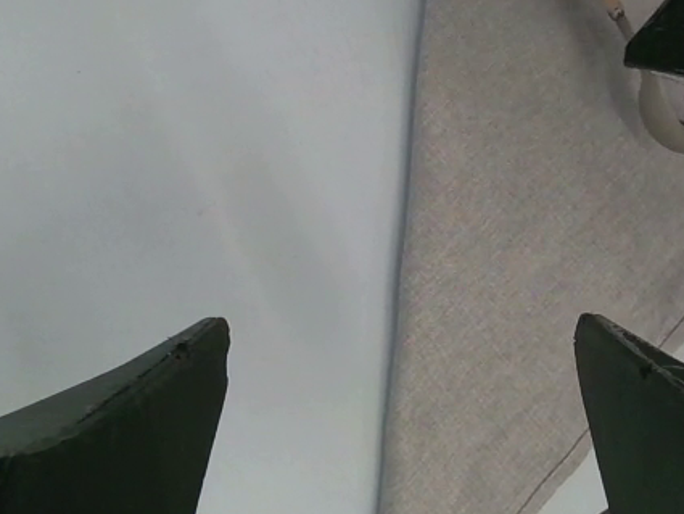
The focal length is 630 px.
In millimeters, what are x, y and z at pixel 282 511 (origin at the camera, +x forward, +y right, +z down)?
(307, -29, 123)

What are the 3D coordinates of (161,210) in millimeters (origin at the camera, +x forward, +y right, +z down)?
(303, -84, -22)

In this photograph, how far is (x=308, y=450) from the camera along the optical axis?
1.021 ft

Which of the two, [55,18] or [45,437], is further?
[55,18]

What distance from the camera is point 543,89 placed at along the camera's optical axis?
0.346 m

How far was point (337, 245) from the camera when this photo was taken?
32.0 centimetres

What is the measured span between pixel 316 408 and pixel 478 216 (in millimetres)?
131

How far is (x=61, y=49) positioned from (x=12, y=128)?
43mm

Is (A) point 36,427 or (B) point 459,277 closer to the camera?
(A) point 36,427

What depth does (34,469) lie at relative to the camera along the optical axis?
76 mm

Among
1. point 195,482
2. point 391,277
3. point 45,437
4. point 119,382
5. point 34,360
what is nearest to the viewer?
point 45,437

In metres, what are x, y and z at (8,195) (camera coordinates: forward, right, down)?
(0.290, -0.146, -0.027)

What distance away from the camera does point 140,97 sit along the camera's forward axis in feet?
0.997

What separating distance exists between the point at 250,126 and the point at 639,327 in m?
0.249

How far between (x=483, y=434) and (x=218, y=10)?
257 mm

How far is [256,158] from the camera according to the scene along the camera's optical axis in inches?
12.35

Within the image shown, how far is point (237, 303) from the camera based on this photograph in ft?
1.009

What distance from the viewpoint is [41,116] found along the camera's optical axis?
29.4 cm

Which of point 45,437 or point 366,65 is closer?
point 45,437

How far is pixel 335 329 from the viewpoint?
0.317 m

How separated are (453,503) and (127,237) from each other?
0.211m

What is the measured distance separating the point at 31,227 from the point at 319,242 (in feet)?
0.422

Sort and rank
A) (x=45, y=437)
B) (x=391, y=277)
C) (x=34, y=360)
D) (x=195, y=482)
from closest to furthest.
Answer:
(x=45, y=437) → (x=195, y=482) → (x=34, y=360) → (x=391, y=277)
